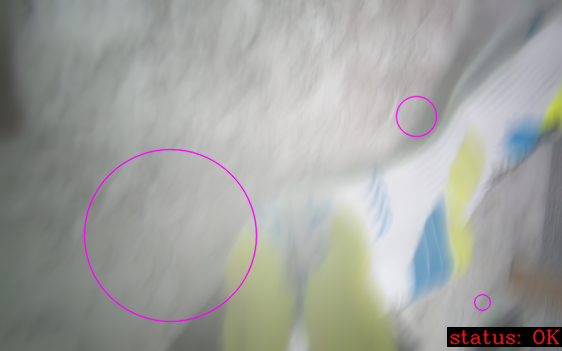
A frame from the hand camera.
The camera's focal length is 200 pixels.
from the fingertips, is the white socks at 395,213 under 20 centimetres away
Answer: yes
